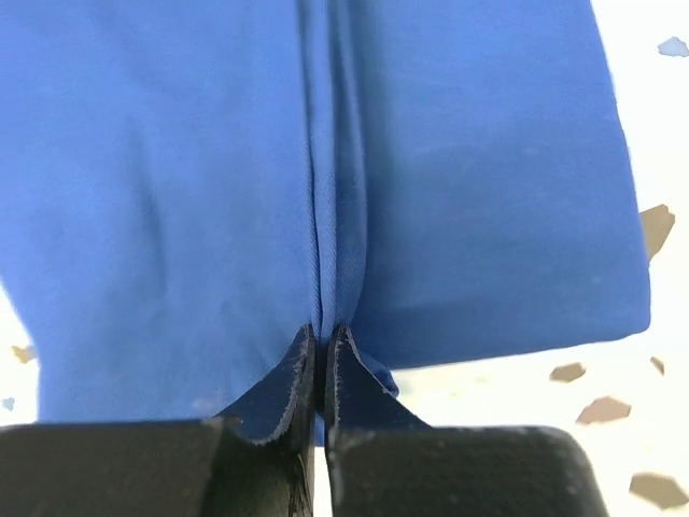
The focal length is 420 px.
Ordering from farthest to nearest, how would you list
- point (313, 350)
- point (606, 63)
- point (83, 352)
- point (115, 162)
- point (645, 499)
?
point (83, 352) > point (115, 162) > point (645, 499) > point (606, 63) > point (313, 350)

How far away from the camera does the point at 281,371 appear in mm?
101

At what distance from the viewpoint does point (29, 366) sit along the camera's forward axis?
24.8 cm

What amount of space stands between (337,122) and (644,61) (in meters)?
0.11

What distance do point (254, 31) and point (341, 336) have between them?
12.3 cm

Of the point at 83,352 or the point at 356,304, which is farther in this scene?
the point at 83,352

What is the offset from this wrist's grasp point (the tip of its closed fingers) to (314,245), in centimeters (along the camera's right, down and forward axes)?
(-0.6, -3.1, 1.4)

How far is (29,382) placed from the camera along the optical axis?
25.1cm

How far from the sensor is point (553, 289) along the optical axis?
0.15 m

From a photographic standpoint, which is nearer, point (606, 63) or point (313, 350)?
point (313, 350)

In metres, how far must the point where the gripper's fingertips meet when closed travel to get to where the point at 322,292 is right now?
0.02

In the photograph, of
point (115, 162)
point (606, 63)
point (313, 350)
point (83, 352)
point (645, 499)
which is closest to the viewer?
point (313, 350)

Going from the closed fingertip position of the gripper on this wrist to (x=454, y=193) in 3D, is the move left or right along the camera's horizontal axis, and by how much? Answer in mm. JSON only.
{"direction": "right", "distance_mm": 47}

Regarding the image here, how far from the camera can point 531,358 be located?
16.5 centimetres

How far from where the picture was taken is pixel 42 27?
0.622ft

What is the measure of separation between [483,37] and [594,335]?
115mm

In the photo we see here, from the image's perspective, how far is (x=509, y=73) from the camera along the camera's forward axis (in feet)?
0.48

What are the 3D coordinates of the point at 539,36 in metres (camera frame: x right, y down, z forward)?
(0.064, -0.077, 0.141)

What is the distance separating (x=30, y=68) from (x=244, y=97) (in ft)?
0.37

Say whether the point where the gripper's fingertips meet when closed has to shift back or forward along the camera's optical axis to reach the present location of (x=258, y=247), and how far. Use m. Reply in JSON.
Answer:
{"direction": "forward", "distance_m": 0.028}

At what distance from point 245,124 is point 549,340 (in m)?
0.15

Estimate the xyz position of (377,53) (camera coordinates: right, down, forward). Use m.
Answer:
(0.010, -0.077, 0.154)

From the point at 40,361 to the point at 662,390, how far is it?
0.954 ft

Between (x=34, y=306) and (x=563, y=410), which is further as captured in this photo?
(x=34, y=306)

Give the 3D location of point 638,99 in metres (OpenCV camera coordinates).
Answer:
(0.098, -0.055, 0.141)

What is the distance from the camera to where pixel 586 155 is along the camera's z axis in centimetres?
14.5

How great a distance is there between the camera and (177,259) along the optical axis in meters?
0.19
